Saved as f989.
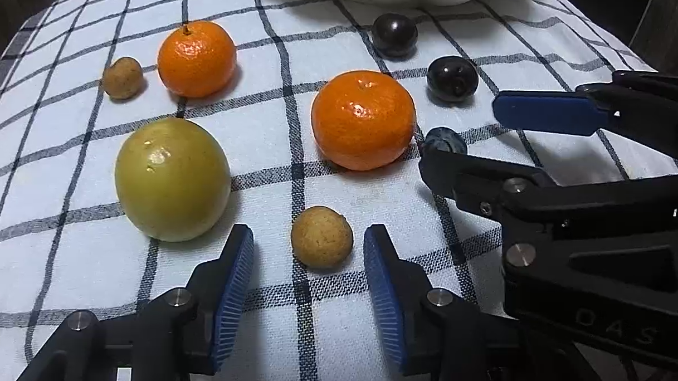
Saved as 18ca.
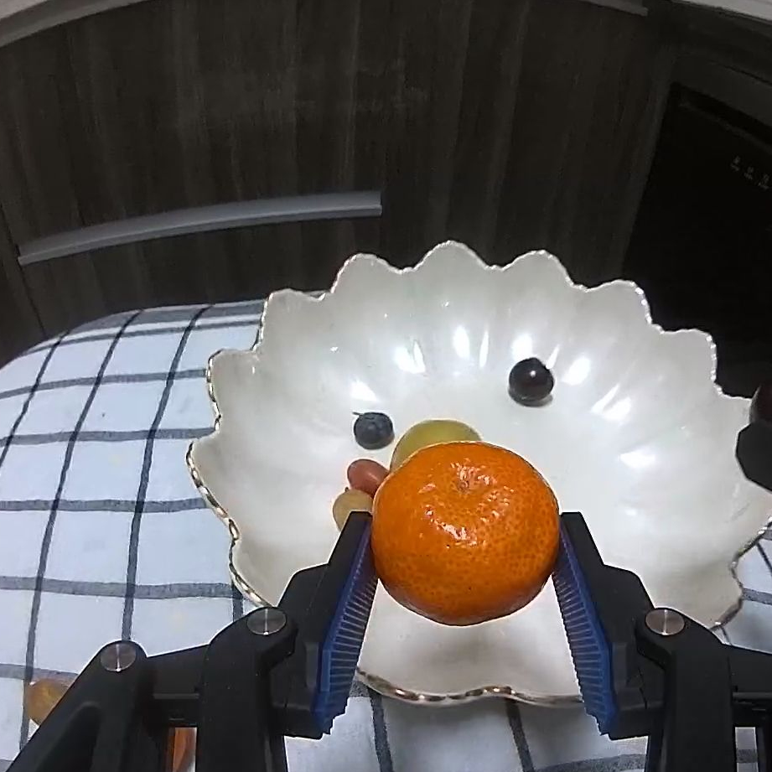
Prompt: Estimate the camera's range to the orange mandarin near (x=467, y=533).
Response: It's about 0.099 m away.

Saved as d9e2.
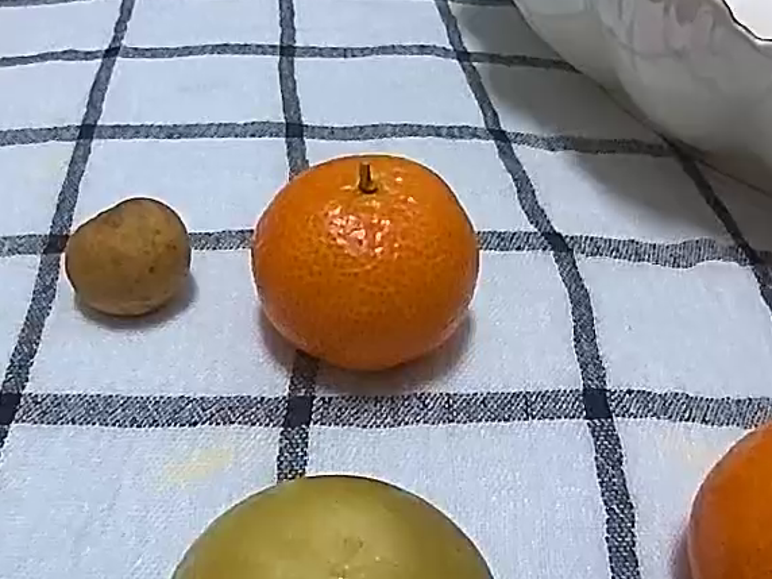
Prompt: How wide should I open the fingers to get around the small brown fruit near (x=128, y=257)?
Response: I'd estimate 0.028 m.

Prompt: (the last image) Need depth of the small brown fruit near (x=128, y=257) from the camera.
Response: The depth is 0.168 m.

